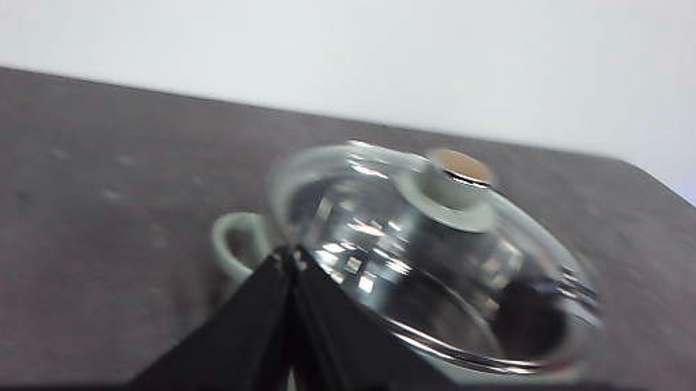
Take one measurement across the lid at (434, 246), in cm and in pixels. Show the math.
Actual span ≈ 22.8 cm
Edges: (326, 146), (565, 367)
Span in pixels = √((565 - 326)² + (367 - 146)²) = 326 px
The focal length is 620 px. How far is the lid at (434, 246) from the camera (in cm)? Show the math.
Depth = focal length × actual span / span in pixels = 620 × 22.8 / 326 = 43.4 cm
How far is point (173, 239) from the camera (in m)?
0.57
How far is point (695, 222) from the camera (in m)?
0.98
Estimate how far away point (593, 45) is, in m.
1.03
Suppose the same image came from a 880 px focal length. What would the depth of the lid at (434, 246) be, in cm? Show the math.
Depth = focal length × actual span / span in pixels = 880 × 22.8 / 326 = 61.5 cm
